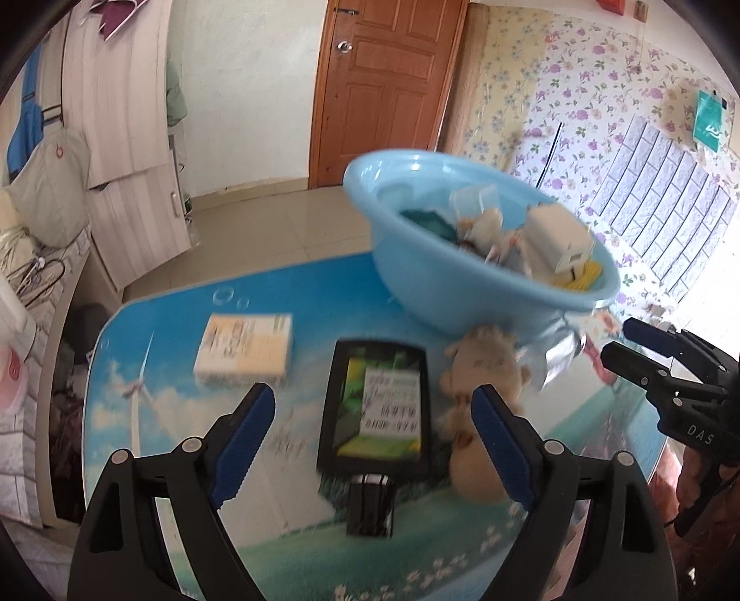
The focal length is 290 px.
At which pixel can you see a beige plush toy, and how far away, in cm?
(484, 359), 15.4 cm

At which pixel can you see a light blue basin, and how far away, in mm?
(467, 296), 166 mm

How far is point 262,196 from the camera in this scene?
1.463m

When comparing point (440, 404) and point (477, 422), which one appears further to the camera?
point (440, 404)

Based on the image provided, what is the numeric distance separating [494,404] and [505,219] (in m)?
0.282

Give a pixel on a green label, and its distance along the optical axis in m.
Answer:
(377, 407), 0.152 m

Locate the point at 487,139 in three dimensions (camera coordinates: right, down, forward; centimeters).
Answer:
(72.5, -106.6, 144.7)

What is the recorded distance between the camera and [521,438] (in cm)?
7.1

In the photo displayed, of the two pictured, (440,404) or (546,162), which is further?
(546,162)

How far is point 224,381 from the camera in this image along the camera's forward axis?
0.532 feet

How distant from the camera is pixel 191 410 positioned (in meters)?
0.151

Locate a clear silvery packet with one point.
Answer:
(560, 358)

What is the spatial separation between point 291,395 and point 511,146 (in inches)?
69.13

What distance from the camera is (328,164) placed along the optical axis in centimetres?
153.9

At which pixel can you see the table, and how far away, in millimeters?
[301, 546], 108 millimeters

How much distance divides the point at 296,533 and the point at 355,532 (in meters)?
0.037

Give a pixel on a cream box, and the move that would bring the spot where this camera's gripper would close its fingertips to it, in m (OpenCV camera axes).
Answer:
[245,349], offset (-0.079, -0.009, 0.036)

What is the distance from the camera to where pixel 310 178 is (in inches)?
60.88

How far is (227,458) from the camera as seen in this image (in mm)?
66

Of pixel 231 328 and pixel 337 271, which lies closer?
pixel 231 328

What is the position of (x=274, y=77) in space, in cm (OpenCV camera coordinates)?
(-48.4, -115.7, 99.9)

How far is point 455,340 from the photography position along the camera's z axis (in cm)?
22.4

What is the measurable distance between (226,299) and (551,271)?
0.842 ft
